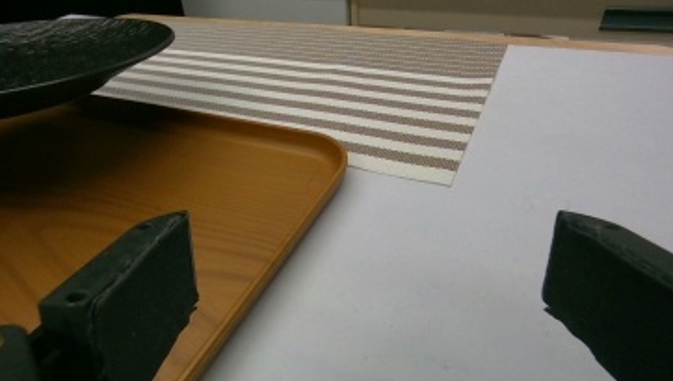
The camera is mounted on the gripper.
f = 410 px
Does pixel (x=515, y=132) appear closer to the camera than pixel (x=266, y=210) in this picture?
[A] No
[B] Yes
A
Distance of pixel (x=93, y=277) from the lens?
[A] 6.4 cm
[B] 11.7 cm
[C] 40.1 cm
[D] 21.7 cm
A
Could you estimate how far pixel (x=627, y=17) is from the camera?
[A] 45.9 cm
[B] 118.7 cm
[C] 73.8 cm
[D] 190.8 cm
B
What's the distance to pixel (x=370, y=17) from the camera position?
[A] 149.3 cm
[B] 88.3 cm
A
